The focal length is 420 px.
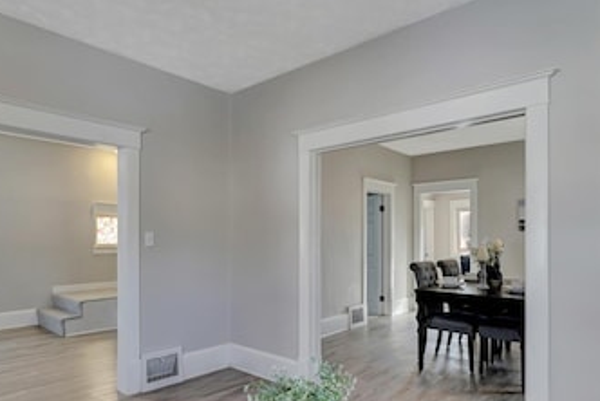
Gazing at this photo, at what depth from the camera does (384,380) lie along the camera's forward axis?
3692 mm

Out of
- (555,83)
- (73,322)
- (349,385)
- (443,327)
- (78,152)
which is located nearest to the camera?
(349,385)

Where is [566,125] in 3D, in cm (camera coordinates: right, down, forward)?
(141, -38, 238)

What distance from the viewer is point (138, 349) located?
10.8ft

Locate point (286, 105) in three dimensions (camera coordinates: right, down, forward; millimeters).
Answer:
(-139, -811, 3802)

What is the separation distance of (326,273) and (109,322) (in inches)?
122

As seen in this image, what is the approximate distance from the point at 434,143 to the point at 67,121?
17.2 ft

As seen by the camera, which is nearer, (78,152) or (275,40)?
(275,40)

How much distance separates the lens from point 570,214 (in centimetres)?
233

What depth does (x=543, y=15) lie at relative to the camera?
2513mm

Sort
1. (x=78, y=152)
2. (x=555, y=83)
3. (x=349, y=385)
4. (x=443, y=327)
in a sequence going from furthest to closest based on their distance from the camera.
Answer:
(x=78, y=152) → (x=443, y=327) → (x=555, y=83) → (x=349, y=385)

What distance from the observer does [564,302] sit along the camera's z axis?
7.55 ft

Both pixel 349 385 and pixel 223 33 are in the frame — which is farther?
pixel 223 33

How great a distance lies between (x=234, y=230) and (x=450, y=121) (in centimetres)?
224

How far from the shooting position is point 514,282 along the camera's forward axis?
4.28 metres

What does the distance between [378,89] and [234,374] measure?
2768mm

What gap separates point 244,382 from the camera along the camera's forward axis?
3.58 metres

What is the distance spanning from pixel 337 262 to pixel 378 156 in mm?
1941

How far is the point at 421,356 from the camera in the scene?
3.93 m

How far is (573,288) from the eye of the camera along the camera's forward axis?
229 centimetres

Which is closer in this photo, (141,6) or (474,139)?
(141,6)

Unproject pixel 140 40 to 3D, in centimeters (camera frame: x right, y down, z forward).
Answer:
(-119, -115, 314)

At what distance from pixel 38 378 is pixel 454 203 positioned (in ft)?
32.4
